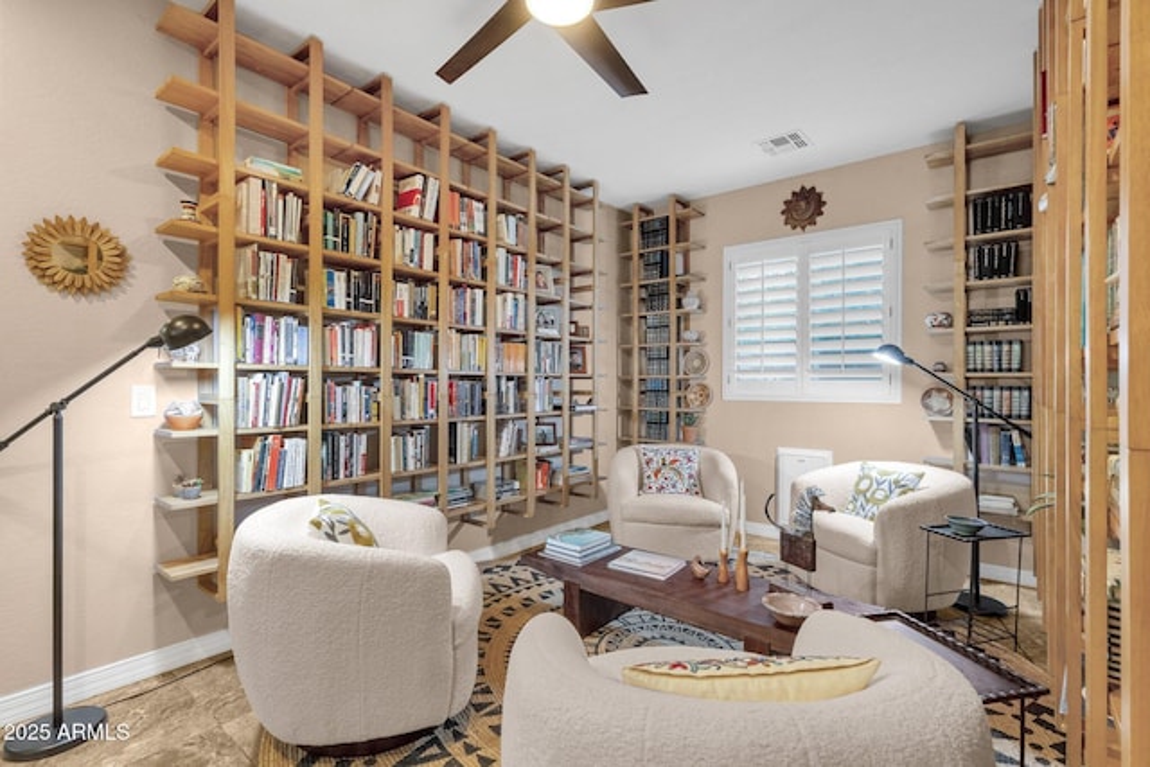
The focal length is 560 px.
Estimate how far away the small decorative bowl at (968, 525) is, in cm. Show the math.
Edges: (947, 525), (983, 527)
Physical size: about 16.7 cm
Size in pixels = sqrt((983 - 947)^2 + (527 - 525)^2) = 36 px
Distance from the camera = focal length * physical size / size in pixels = 560 * 16.7 / 36 = 259.8 cm
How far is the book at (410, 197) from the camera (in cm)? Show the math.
Edges: (415, 173), (410, 215)
Physical size: about 24.3 cm
Size in pixels = sqrt((415 - 410)^2 + (215 - 173)^2) = 42 px
Distance from the camera = focal length * physical size / size in pixels = 560 * 24.3 / 42 = 324.0 cm
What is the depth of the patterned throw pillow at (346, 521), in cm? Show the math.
Edges: (308, 520), (378, 544)
Physical size: about 28.3 cm
Size in pixels = sqrt((378 - 308)^2 + (544 - 520)^2) = 74 px
Distance from the camera = focal length * physical size / size in pixels = 560 * 28.3 / 74 = 214.2 cm
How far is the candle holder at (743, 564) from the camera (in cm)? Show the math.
Edges: (741, 537), (741, 592)
Physical size: about 21.9 cm
Size in pixels = 592 - 537 = 55 px
Distance from the camera = focal length * physical size / size in pixels = 560 * 21.9 / 55 = 223.0 cm
